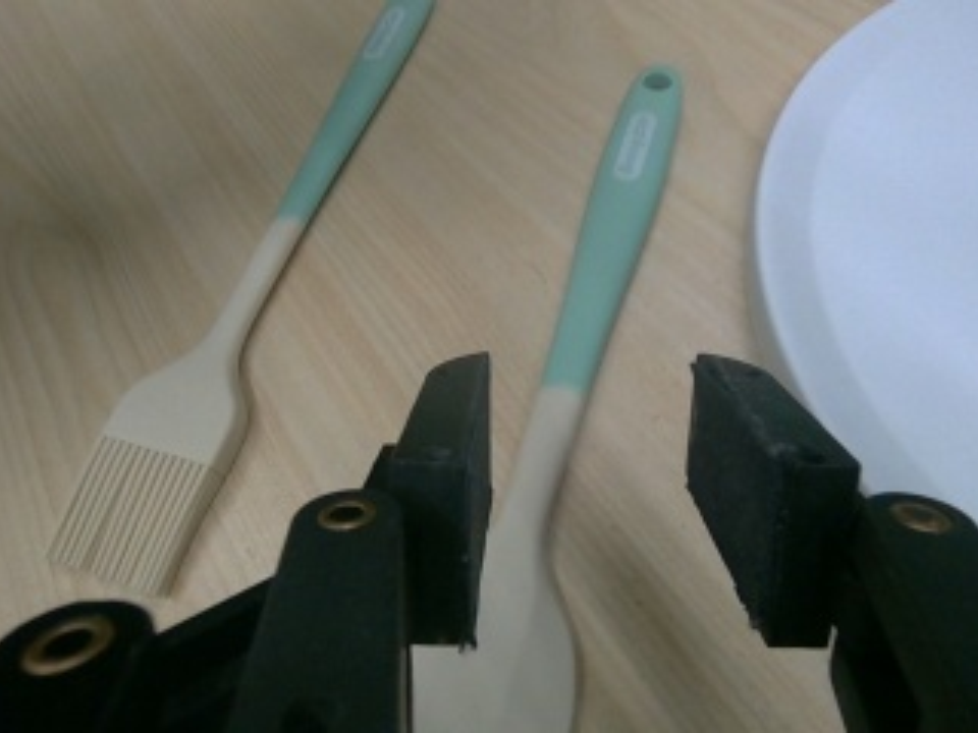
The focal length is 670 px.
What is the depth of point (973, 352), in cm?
13.8
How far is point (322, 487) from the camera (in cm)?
15.0
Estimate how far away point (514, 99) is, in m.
0.20
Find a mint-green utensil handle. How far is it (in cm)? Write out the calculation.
Pixel: (631, 166)
Edge pixels: (585, 219), (647, 237)
Span in pixels = sqrt((647 - 585)^2 + (237 - 219)^2) = 65 px
True span ≈ 1.6 cm
Depth = focal length * true span / span in pixels = 670 * 1.6 / 65 = 16.5 cm
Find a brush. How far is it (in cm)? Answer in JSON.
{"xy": [169, 447], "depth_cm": 15.4}
